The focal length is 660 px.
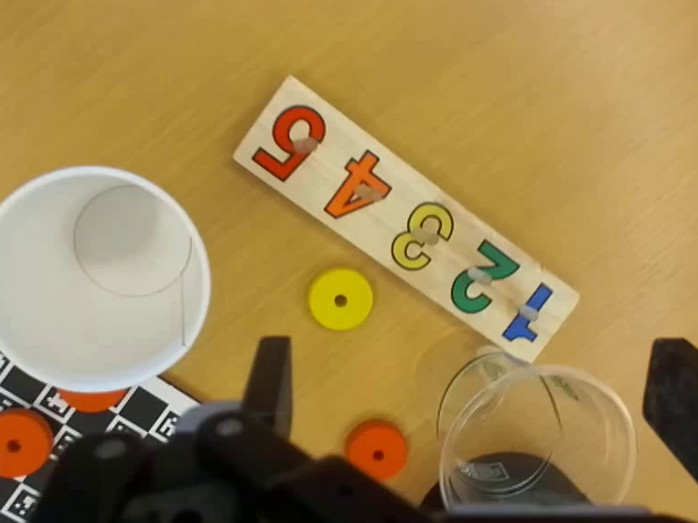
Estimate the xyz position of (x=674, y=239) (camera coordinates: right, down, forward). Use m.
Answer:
(0.203, -0.014, 0.415)

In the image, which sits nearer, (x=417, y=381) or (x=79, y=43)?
(x=79, y=43)

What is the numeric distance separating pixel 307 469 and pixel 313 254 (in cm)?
28.5

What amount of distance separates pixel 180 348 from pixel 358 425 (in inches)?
5.99

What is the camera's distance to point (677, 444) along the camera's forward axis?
145 millimetres

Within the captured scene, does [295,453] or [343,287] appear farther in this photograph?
[343,287]

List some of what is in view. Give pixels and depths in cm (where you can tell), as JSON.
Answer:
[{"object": "yellow ring", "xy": [339, 298]}, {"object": "numbered peg board", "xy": [406, 215], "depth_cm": 37.2}]

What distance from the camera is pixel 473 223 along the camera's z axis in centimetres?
38.0

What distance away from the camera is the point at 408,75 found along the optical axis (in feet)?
1.211

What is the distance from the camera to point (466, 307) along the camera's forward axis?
0.388 meters

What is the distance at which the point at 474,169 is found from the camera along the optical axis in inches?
15.18

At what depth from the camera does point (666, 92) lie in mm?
395

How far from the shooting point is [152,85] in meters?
0.348

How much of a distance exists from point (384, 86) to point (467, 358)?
0.170m

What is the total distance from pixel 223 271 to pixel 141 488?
0.898 feet

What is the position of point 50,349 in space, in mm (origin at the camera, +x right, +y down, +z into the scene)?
(-135, 40, 300)

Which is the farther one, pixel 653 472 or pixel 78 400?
pixel 653 472

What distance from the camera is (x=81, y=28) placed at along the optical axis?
1.109ft
